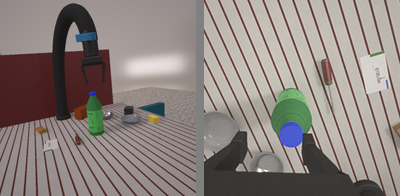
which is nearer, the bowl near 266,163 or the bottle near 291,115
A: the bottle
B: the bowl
A
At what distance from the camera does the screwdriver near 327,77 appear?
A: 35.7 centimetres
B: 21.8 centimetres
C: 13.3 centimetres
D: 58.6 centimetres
A
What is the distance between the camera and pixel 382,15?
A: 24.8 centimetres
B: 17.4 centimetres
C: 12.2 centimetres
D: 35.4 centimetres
D
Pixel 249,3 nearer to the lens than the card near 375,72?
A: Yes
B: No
A
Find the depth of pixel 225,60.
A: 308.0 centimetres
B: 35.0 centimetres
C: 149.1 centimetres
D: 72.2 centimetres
B
